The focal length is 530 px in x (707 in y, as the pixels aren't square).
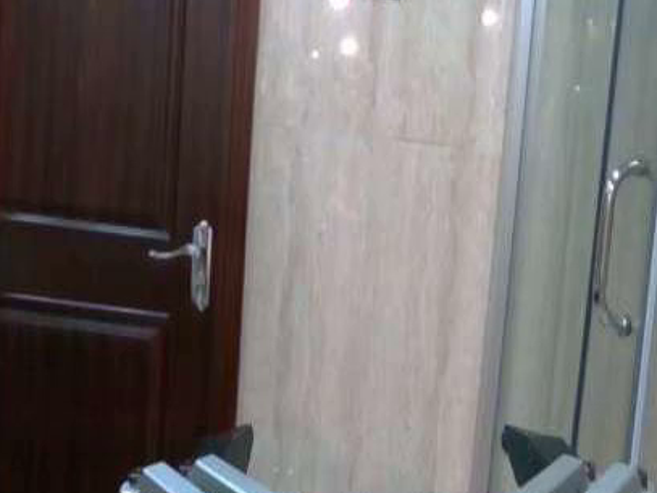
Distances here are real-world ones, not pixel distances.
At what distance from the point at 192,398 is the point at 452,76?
77.9 centimetres

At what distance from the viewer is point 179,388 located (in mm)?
1213

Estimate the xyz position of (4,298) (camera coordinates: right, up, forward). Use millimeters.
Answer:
(-736, -89, 1218)

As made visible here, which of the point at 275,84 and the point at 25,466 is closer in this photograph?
the point at 275,84

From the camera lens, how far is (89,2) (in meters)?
1.167

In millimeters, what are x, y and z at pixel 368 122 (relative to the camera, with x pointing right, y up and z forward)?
(82, 187, 1057)

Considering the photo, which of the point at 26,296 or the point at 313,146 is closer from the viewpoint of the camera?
the point at 313,146

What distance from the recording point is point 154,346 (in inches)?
47.59

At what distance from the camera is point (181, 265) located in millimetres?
1188

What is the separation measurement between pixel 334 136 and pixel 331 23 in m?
0.166

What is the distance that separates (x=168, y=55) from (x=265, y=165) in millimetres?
302

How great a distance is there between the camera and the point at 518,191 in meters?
1.018

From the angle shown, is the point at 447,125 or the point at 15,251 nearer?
the point at 447,125

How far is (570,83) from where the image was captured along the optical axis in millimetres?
1008

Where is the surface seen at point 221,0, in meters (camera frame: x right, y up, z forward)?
(-0.226, 0.393, 1.142)

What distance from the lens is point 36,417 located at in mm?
1240

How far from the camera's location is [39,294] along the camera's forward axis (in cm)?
121.4

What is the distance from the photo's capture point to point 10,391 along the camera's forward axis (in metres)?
1.236

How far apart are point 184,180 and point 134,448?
48.5 centimetres

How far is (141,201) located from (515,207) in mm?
803

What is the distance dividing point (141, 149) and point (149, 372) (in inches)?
14.89
